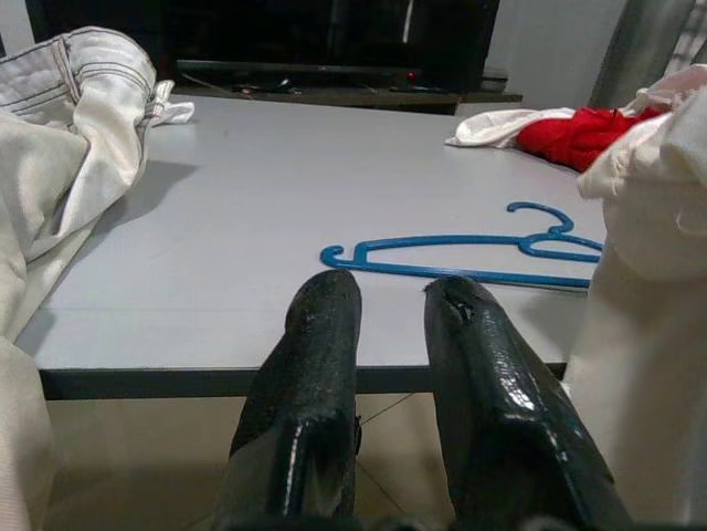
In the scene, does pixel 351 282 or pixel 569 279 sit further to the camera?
pixel 569 279

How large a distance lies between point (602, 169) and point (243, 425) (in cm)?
17.9

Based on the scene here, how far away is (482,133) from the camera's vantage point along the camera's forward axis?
680 millimetres

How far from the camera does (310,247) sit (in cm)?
30.3

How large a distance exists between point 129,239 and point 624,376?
0.926 feet

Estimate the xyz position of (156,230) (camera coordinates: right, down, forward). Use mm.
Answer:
(-140, -25, 303)

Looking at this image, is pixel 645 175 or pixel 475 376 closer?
pixel 475 376

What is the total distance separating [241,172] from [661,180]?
0.367 meters

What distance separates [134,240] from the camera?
28.6 centimetres

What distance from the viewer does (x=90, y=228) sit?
277mm

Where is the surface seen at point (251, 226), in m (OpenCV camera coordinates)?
(-0.081, -0.029, 0.325)

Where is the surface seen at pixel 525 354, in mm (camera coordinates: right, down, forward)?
(24, 13, 68)

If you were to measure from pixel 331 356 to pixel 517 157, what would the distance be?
2.053ft

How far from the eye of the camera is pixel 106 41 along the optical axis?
32.0cm

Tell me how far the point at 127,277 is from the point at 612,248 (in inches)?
9.52

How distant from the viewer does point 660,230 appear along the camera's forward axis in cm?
16.2

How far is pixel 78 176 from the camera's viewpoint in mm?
269

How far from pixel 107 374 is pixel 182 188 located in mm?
234

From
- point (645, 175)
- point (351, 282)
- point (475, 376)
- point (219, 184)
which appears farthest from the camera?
point (219, 184)

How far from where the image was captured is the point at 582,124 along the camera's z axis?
1.930 ft

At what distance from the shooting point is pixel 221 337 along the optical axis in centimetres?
20.9

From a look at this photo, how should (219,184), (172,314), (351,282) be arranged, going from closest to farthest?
(351,282), (172,314), (219,184)
